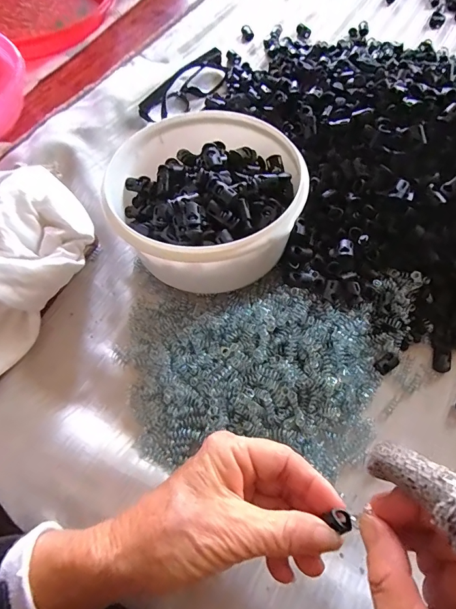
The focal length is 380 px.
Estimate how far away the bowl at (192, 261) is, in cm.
34.3
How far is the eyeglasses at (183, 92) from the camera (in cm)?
44.8
